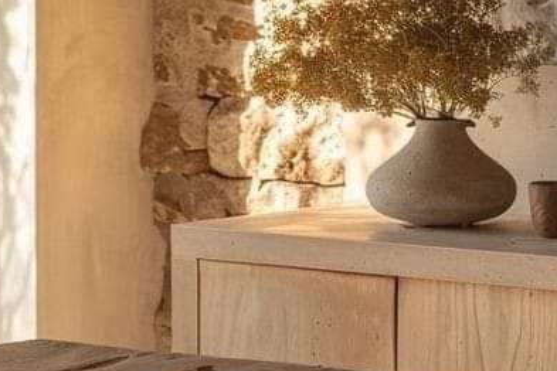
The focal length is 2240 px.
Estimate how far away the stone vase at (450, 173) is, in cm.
403.5
